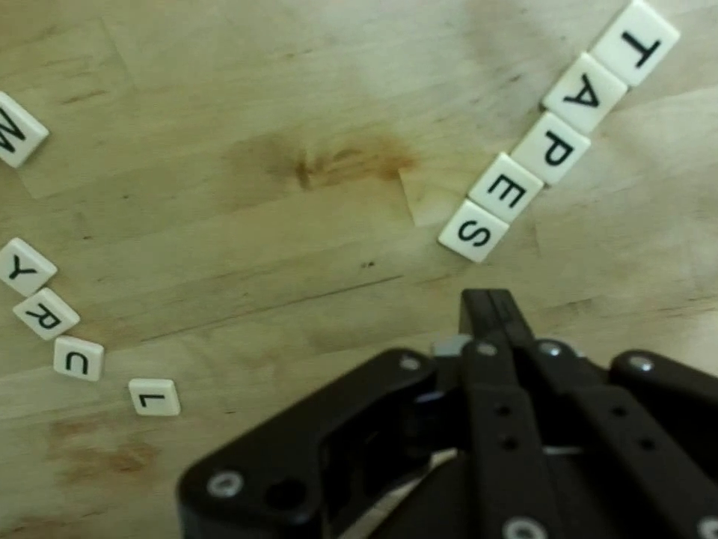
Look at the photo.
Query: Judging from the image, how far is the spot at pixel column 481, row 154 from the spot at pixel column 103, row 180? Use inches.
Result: Around 5.2 inches.
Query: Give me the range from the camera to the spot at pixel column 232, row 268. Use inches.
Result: 8.4 inches, roughly.
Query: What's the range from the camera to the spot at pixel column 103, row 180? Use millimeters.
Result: The camera is 198 millimeters from the spot at pixel column 103, row 180.
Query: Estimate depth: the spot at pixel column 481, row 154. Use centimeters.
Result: It's 18.2 centimeters away.
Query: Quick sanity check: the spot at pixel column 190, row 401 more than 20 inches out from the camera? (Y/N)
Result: N.
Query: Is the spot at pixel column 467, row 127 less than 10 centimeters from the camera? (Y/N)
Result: N.
